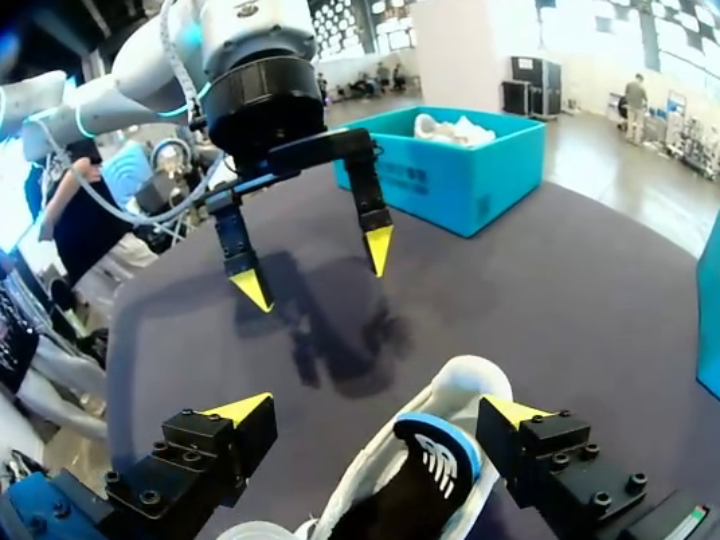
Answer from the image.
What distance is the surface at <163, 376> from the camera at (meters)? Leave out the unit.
0.319
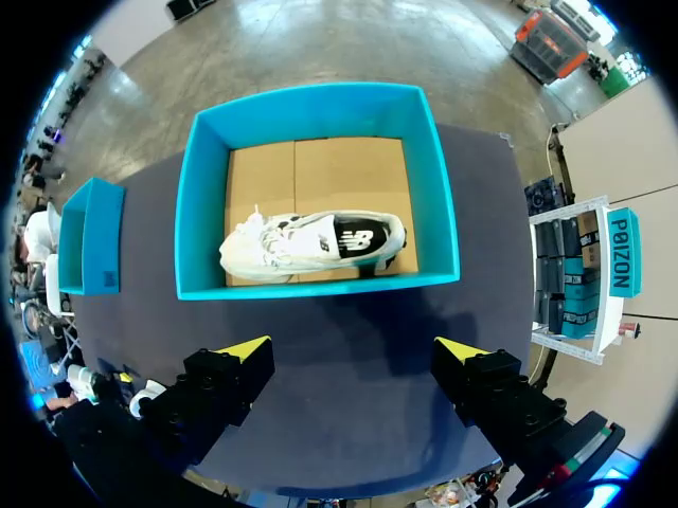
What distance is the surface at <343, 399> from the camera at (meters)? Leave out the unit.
0.374
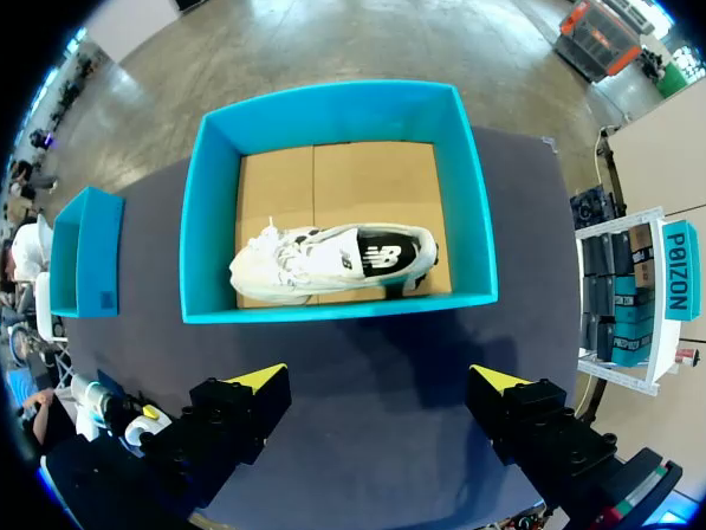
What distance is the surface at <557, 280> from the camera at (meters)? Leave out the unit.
0.365
